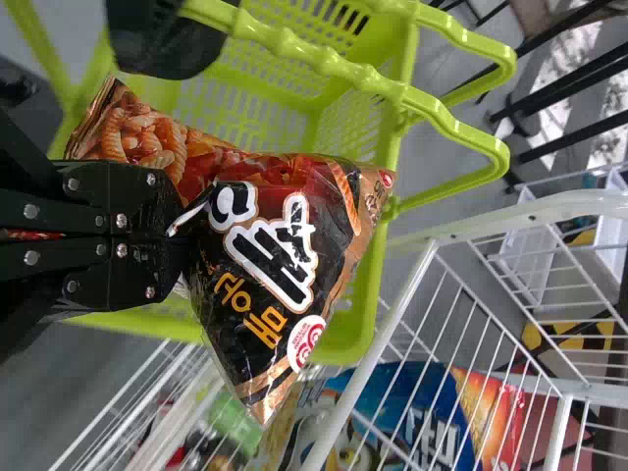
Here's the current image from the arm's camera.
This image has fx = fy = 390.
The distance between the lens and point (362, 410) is 43 cm.
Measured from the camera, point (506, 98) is 237 cm away.
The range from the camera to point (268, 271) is 15 cm.
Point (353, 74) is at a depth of 16 cm.
